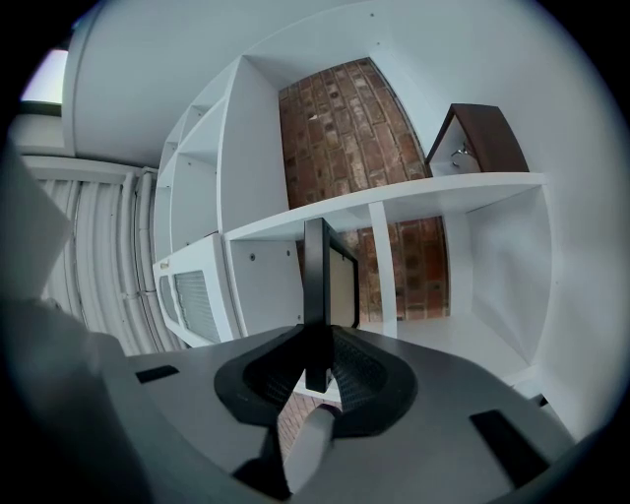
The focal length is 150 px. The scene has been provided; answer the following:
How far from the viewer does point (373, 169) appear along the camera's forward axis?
423 millimetres

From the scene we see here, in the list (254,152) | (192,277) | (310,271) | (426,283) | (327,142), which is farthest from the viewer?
(327,142)

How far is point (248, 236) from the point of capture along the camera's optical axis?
239 mm

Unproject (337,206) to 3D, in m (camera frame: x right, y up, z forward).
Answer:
(0.022, 0.051, 0.163)

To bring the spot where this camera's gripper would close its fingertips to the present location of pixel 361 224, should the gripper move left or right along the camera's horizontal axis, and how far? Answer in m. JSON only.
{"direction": "right", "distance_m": 0.101}

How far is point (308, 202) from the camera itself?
0.51m

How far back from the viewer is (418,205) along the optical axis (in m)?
0.18

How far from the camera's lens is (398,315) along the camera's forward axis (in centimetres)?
41.8

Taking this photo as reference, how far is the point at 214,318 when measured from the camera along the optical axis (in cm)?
25.0

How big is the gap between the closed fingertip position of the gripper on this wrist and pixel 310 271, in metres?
0.04

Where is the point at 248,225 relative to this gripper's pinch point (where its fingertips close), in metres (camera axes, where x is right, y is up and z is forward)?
(-0.100, 0.093, 0.112)

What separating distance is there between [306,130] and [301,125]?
41mm

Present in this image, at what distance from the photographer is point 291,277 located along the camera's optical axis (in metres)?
0.41

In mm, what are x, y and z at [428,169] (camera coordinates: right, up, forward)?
(288, 211, 302)

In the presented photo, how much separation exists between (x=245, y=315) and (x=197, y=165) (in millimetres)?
615

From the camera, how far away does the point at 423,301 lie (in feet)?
1.27

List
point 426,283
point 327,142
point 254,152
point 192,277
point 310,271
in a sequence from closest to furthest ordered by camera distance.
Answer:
point 310,271 < point 192,277 < point 254,152 < point 426,283 < point 327,142

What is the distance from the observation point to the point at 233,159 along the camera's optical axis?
0.903 ft

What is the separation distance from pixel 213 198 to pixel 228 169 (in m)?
0.36

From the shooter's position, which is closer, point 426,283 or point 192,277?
point 192,277

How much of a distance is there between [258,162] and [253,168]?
0.03m

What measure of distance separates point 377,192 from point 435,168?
300 mm

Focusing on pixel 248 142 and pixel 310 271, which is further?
pixel 248 142

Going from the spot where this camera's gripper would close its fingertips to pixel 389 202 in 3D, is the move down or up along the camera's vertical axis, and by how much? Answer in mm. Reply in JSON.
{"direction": "up", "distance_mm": 109}

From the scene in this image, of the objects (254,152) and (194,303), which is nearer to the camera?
(194,303)

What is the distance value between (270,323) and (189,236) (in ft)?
1.38

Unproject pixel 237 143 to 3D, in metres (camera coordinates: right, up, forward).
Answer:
(-0.190, 0.259, 0.284)
